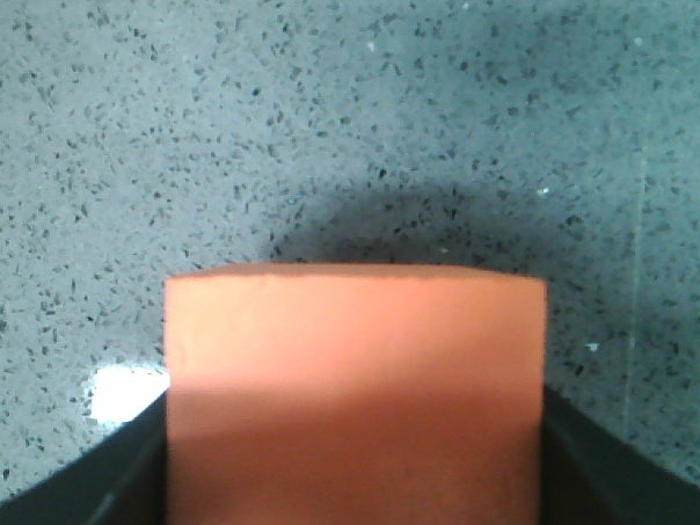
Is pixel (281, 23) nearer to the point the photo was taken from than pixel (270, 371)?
no
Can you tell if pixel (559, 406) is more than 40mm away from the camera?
yes
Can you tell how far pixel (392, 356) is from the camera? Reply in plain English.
87mm, roughly.
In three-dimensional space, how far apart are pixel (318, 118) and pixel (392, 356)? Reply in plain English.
I get 94mm.
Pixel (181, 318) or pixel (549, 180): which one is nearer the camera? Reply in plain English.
Pixel (181, 318) is the nearer one.
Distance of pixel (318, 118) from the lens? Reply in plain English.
Looks like 161mm.
